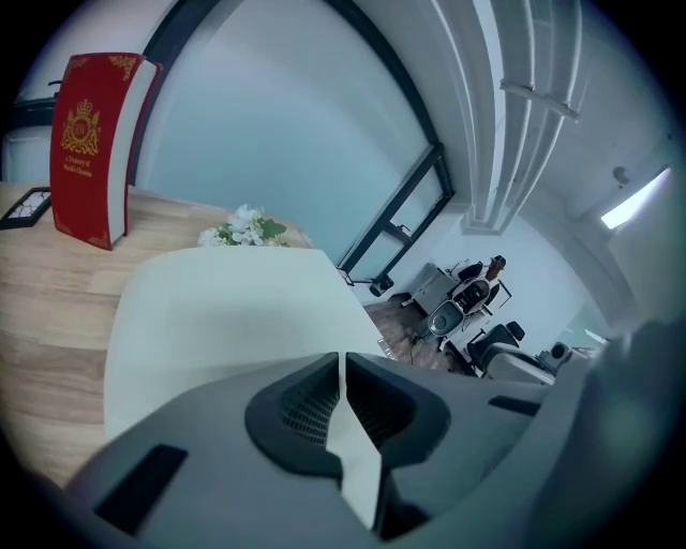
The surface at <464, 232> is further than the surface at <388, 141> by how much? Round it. 1.53m
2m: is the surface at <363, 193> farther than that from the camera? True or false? false
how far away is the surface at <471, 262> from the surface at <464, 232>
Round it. 0.55m
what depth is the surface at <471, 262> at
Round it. 2.36m
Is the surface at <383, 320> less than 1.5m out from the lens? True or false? false
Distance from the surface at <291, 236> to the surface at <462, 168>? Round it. 1.66m
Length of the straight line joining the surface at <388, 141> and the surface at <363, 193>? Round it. 0.42m
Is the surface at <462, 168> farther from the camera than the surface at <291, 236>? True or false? true
